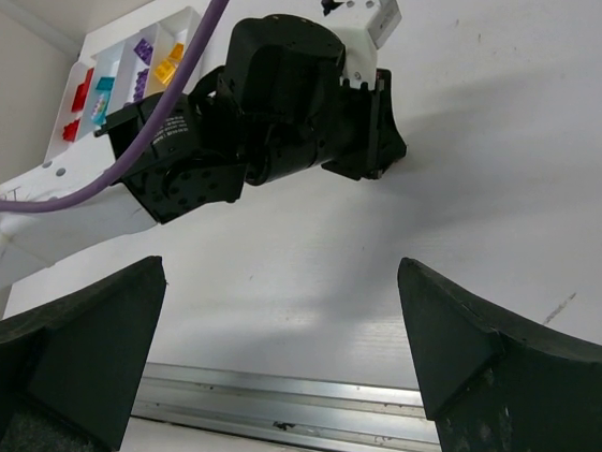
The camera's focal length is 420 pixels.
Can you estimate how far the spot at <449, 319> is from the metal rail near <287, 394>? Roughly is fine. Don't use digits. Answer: Thirty-nine centimetres.
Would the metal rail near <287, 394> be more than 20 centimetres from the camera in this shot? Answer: Yes.
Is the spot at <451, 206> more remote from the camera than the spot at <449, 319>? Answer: Yes.
